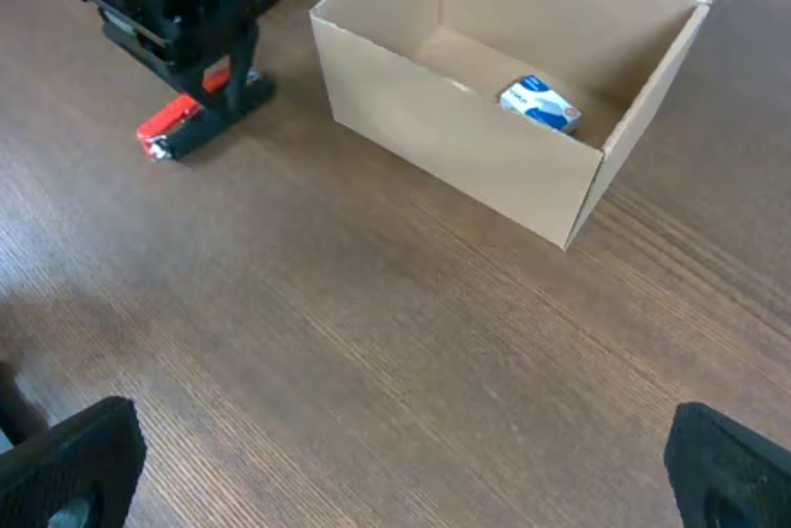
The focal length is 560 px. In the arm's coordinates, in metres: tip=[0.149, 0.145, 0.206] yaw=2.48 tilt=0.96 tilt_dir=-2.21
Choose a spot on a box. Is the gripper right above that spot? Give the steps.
Box: pixel (432, 36)
Going straight down, the gripper lands at: (424, 508)
Offset right in the image ≈ 0.010 m
Offset up in the image ≈ 0.344 m
Image right, in the arm's axes = (cos(yaw), sin(yaw)) = (cos(2.48), sin(2.48)) = (-0.789, 0.614)
Image up, in the arm's axes = (-sin(yaw), cos(yaw)) = (-0.614, -0.789)
Move = offset right × image right + offset up × image up = 0.010 × (-0.789, 0.614) + 0.344 × (-0.614, -0.789) = (-0.219, -0.265) m
New position = tip + move = (0.149, 0.145) + (-0.219, -0.265) = (-0.070, -0.120) m
Distance to move = √((-0.219)² + (-0.265)²) = 0.344 m
Lined up (within 0.02 m)? 0.344 ≥ 0.02, so no
